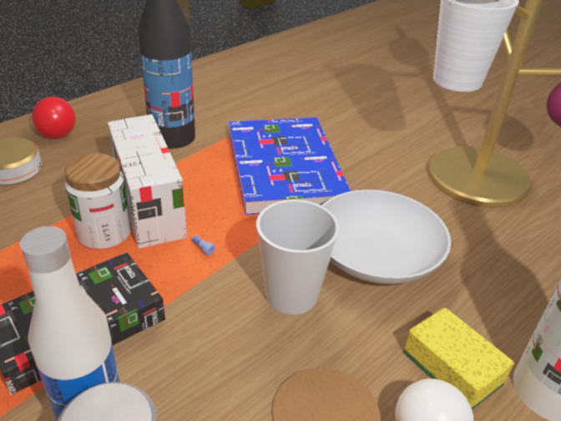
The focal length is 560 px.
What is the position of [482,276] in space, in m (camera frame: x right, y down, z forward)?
(0.249, 0.081, 0.709)

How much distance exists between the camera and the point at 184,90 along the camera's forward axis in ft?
2.804

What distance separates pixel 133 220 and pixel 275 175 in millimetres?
222

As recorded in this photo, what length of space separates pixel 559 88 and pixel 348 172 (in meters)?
0.302

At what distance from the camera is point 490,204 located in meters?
0.814

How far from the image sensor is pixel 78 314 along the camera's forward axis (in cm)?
41.0

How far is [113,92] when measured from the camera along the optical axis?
1.049m

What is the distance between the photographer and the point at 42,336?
0.408 metres

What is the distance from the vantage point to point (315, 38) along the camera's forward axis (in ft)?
4.250

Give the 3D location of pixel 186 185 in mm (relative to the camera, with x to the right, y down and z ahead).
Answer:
(-139, -38, 828)

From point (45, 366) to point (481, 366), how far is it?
1.299 feet

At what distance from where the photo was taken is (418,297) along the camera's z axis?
2.211ft

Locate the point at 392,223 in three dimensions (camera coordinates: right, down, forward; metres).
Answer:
(0.150, 0.017, 0.763)

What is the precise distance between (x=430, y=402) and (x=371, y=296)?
194 millimetres

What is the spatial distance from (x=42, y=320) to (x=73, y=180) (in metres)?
0.276

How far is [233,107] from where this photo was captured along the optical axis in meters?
1.022

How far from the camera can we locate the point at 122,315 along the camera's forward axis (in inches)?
22.85
